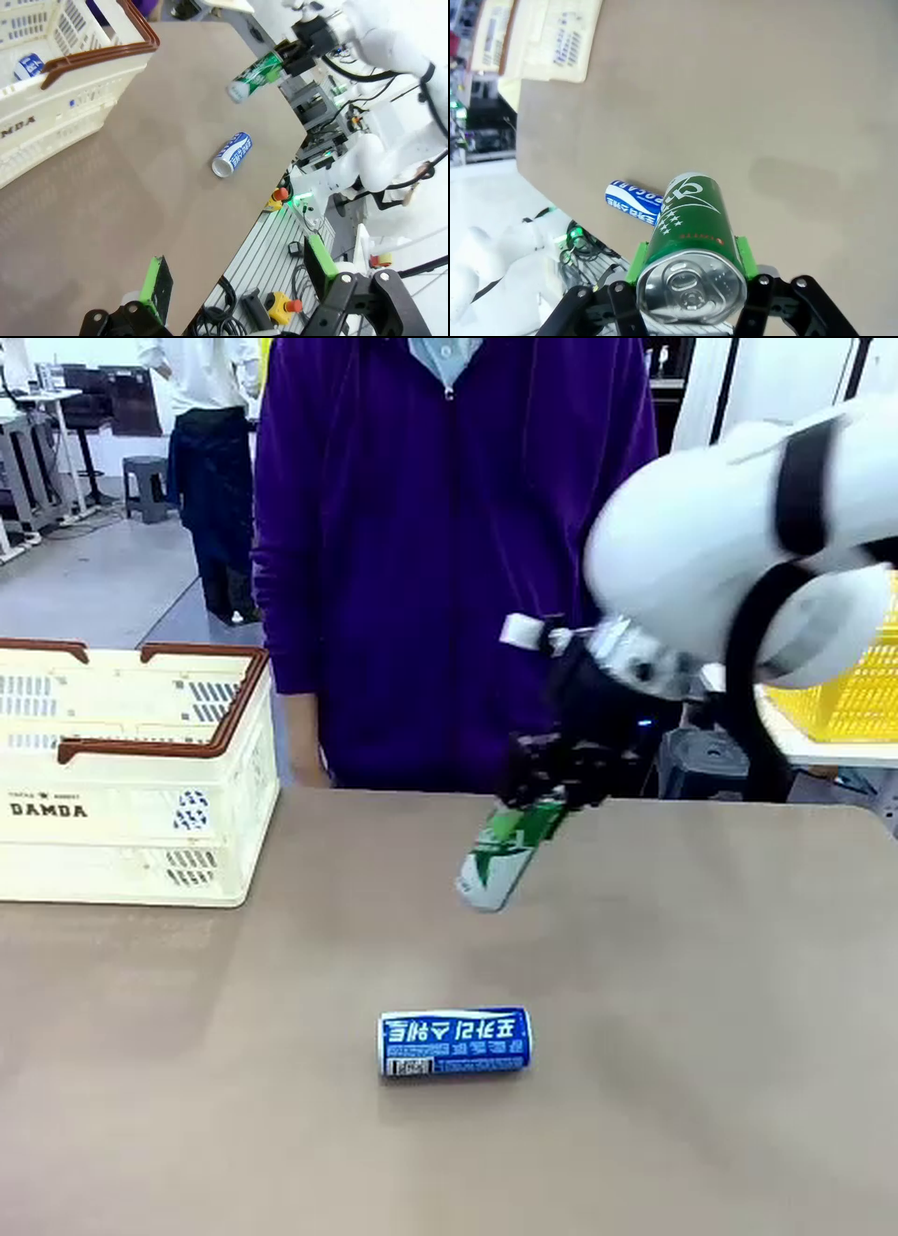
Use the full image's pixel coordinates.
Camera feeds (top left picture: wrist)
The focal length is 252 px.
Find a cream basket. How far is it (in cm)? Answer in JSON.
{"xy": [49, 105], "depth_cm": 20.1}
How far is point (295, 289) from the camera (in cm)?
79.2
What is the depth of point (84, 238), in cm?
31.3
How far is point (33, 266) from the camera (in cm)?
24.6
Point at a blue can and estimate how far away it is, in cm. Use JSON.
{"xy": [231, 154], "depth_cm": 53.8}
